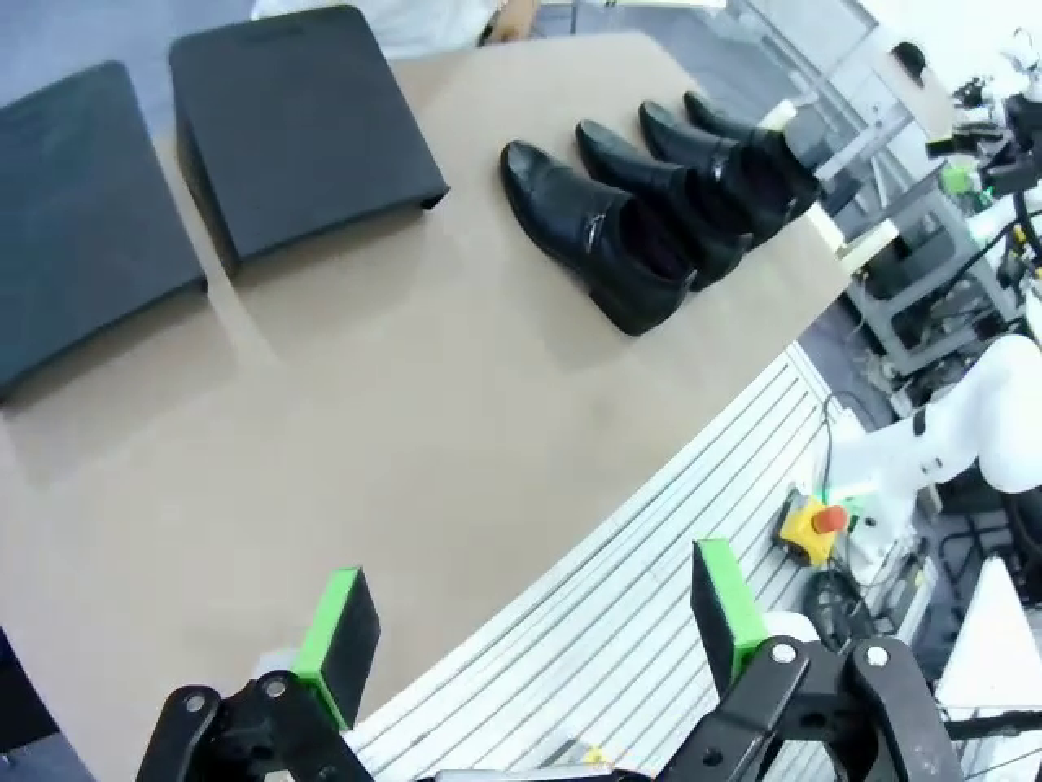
gripper opening for the black shoe at (x=591, y=227):
10.2 cm
the black shoe at (x=591, y=227) camera depth:
59.0 cm
